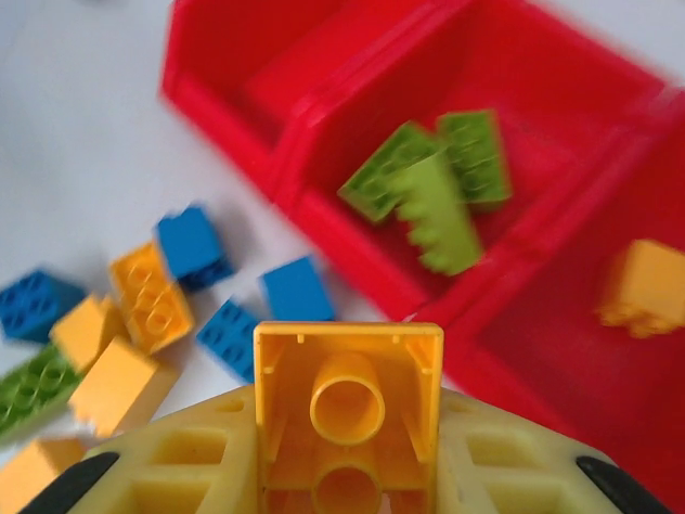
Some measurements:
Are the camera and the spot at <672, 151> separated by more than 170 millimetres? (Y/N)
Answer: Y.
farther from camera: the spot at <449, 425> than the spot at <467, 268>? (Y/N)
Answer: N.
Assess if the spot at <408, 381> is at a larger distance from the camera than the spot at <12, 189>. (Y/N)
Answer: N.
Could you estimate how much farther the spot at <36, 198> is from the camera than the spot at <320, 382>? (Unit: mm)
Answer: 226 millimetres.
